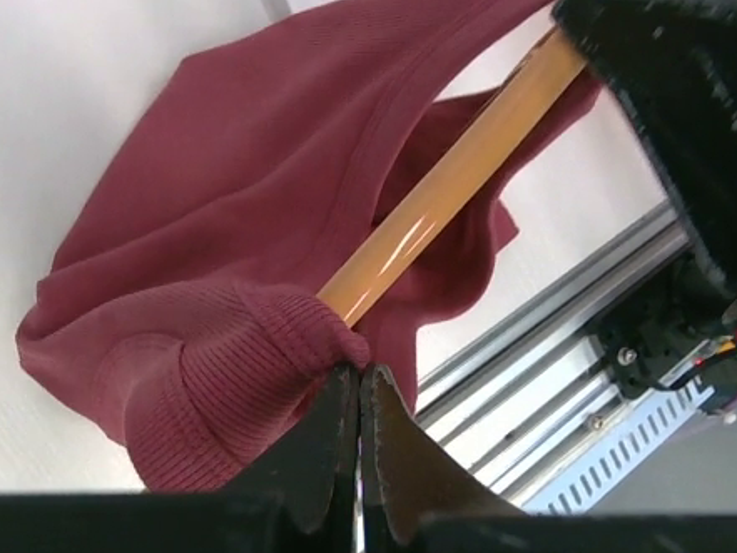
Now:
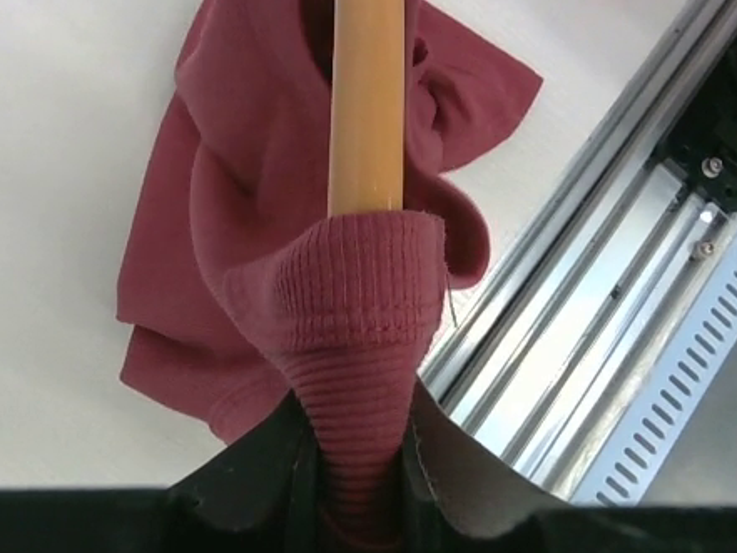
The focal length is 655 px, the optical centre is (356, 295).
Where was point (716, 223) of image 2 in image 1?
[612, 403]
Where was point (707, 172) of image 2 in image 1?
[621, 359]
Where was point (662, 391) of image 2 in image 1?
hidden
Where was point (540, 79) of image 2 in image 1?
[516, 231]
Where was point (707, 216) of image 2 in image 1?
[608, 395]
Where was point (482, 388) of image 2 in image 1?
hidden
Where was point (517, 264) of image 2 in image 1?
[437, 386]
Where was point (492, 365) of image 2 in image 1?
hidden
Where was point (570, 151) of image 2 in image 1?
[518, 301]
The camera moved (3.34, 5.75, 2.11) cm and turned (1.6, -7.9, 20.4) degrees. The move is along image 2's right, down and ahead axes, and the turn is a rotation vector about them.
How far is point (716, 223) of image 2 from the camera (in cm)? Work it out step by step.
In image 1: (612, 403)
Lens distortion: small
With the camera's turn undone = (612, 403) rotated by (-1.6, 7.9, -20.4) degrees = (749, 310)
Disparity in y = 310 − 223 = 87 px
Pixels from centre = 310 − 295 = 15 px
Depth = (focal length × move down − pixels from centre × move ahead) / disparity = (655 × 5.75 − 15 × 2.11) / 87 = (3766.25 − 31.65) / 87 = 3734.6 / 87 = 42.9 cm
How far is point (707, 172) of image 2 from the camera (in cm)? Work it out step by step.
In image 1: (621, 359)
Lens distortion: small
With the camera's turn undone = (621, 359) rotated by (-1.6, 7.9, -20.4) degrees = (741, 262)
Disparity in y = 262 − 172 = 90 px
Pixels from centre = 262 − 295 = -33 px
Depth = (focal length × move down − pixels from centre × move ahead) / disparity = (655 × 5.75 − (-33) × 2.11) / 90 = (3766.25 − (-69.63)) / 90 = 3835.88 / 90 = 42.6 cm
